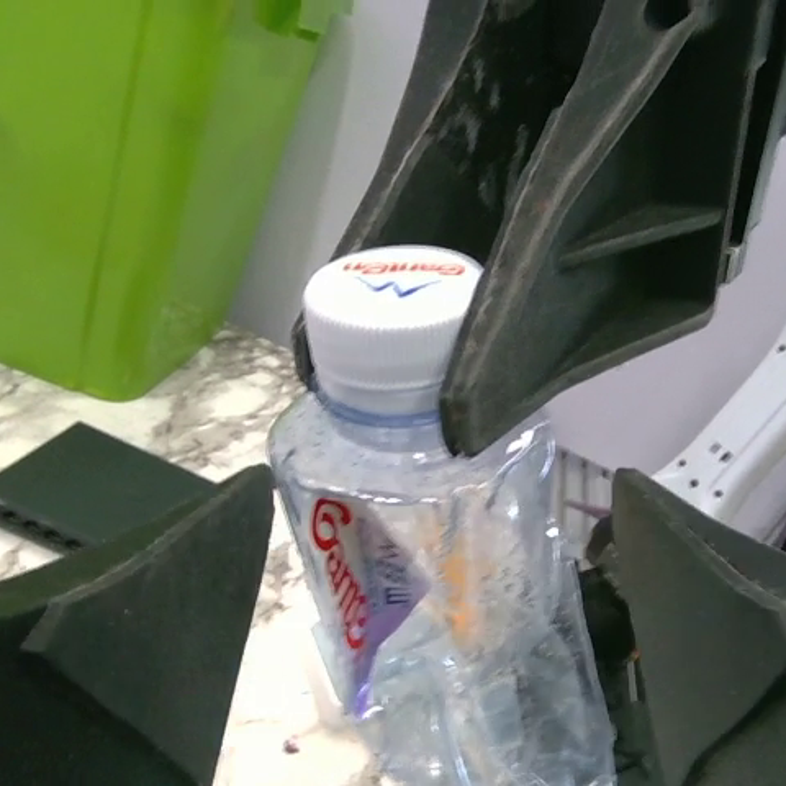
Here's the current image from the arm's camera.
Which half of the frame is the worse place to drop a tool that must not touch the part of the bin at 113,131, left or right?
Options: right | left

left

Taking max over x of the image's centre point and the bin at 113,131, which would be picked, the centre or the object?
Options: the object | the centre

the centre

